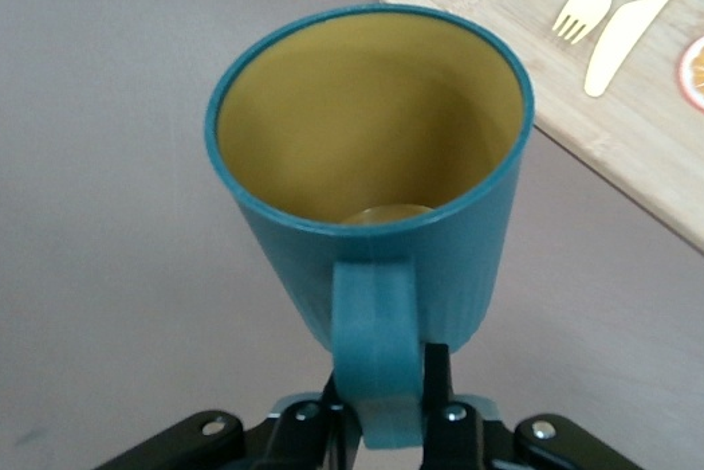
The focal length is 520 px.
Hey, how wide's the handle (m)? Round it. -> 0.02 m
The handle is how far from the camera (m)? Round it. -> 0.11 m
